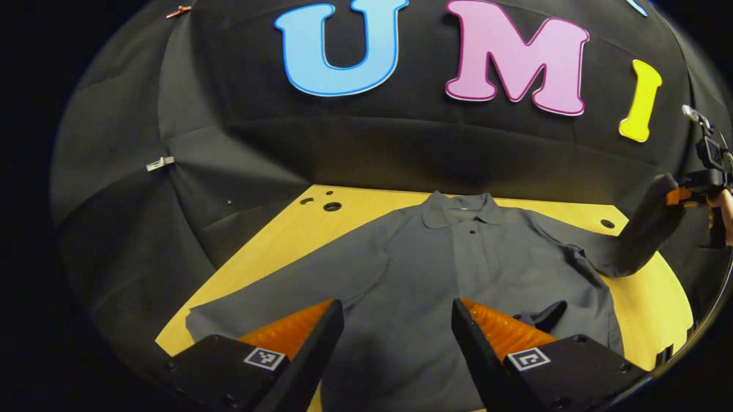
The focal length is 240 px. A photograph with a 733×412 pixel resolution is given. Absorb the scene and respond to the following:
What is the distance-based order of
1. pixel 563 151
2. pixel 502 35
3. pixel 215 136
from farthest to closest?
pixel 215 136 → pixel 563 151 → pixel 502 35

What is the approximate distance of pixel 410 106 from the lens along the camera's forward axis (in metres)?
0.49

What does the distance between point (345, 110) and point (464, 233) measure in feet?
1.46

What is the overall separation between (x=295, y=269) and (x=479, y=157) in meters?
0.52

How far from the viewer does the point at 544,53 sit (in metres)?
0.29

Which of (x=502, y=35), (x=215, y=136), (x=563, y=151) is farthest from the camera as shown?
(x=215, y=136)

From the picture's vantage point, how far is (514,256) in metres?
0.39

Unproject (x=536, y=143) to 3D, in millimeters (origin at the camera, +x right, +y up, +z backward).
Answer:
(417, 178, -450)

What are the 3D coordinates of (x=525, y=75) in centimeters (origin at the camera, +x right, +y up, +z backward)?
(33.2, 32.5, -34.3)

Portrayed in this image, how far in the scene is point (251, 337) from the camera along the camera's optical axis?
0.09m

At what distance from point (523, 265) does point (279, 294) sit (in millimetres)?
450

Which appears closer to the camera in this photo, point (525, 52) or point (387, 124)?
point (525, 52)

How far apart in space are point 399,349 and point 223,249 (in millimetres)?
746

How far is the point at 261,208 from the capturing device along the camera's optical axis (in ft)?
2.64

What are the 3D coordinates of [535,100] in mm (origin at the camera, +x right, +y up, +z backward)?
(370, 271, -374)

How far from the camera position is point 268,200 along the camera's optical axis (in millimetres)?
798

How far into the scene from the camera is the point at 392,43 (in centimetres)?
39.2

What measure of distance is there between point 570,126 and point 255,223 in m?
1.05

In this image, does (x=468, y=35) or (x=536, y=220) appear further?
(x=536, y=220)

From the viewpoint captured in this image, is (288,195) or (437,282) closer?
(437,282)

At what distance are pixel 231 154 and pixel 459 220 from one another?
742 mm

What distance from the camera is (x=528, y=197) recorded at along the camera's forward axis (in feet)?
1.88

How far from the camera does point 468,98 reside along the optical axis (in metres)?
0.43
